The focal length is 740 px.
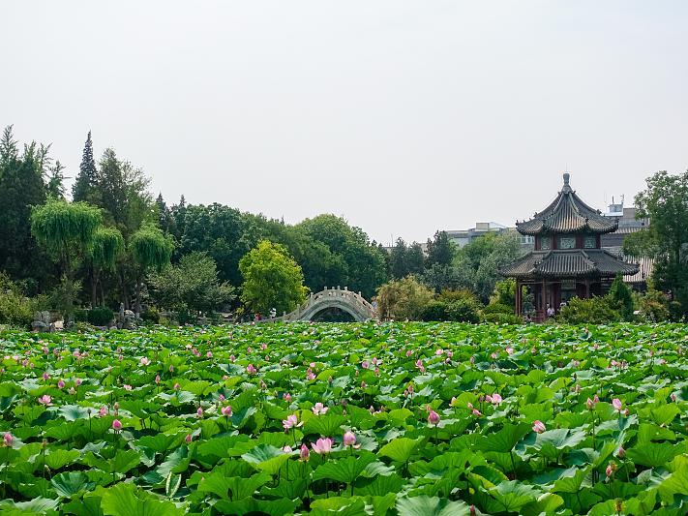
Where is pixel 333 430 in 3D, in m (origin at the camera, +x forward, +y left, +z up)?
(3.44, 0.05, -0.80)

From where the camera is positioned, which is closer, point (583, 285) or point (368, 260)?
point (583, 285)

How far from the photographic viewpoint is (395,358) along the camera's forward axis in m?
7.59

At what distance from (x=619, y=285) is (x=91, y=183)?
2640cm

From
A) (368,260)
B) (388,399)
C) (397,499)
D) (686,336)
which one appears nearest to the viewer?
(397,499)

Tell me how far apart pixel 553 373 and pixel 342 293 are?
96.7ft

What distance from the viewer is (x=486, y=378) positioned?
5.49 metres

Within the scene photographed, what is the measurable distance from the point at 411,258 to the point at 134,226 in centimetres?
2813

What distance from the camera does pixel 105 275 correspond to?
114 ft

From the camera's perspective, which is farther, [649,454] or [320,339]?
[320,339]

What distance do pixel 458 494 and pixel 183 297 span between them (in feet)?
99.2

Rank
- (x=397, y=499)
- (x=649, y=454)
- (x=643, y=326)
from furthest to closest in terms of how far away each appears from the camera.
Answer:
(x=643, y=326), (x=649, y=454), (x=397, y=499)

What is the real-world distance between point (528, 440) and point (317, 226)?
50985mm

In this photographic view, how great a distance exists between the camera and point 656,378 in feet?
17.7

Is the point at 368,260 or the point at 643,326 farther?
the point at 368,260

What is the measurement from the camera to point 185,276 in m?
32.5

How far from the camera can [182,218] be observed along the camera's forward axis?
1721 inches

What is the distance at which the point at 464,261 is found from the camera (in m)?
52.9

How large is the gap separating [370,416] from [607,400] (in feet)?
5.83

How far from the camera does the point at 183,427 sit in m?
3.67

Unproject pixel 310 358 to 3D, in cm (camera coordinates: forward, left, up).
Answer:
(754, 34, -102)

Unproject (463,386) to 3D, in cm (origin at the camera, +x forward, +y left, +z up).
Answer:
(502, -81, -87)

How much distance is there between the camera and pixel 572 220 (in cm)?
3059
